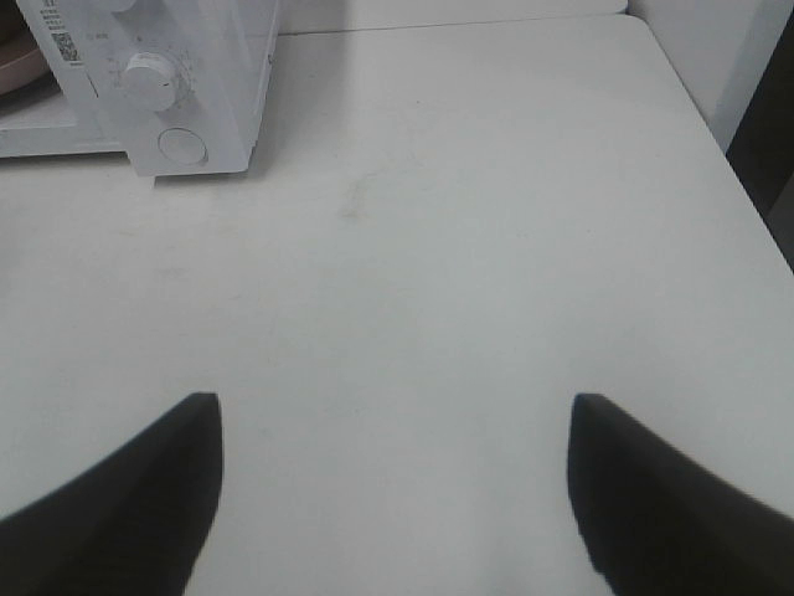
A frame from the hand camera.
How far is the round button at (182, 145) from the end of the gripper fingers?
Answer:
0.432 m
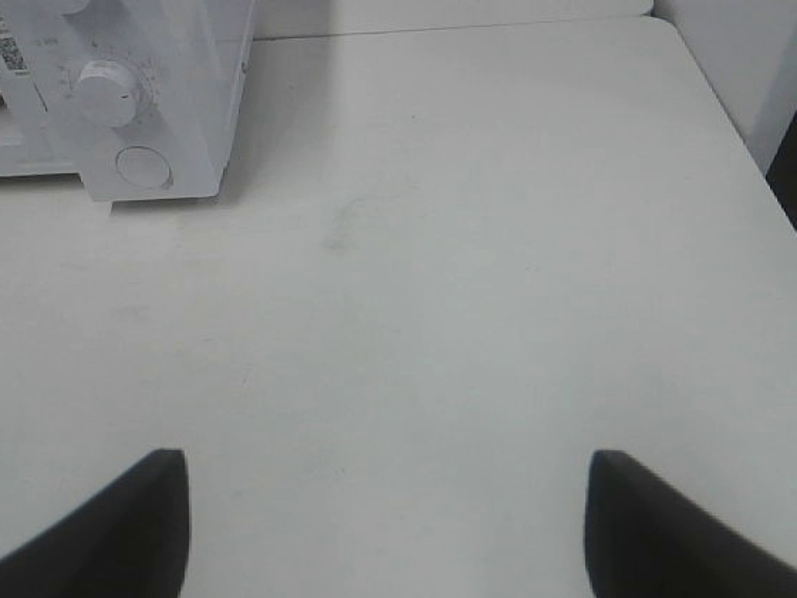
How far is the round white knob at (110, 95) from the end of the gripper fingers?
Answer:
0.391 m
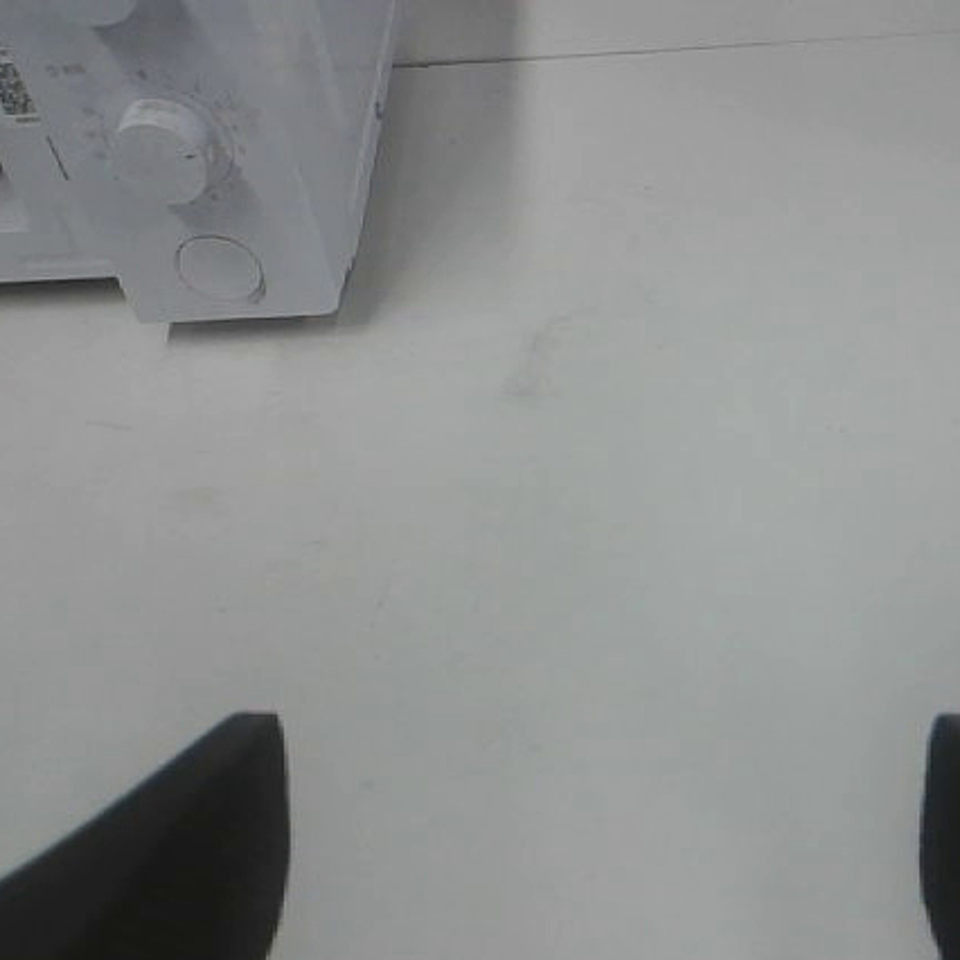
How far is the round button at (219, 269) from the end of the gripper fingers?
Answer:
0.433 m
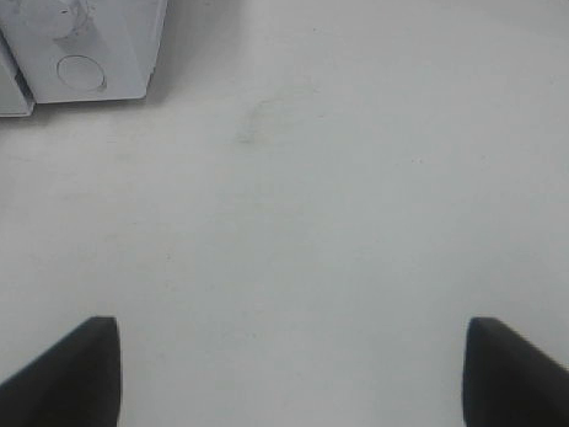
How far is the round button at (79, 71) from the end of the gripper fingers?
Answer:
0.432 m
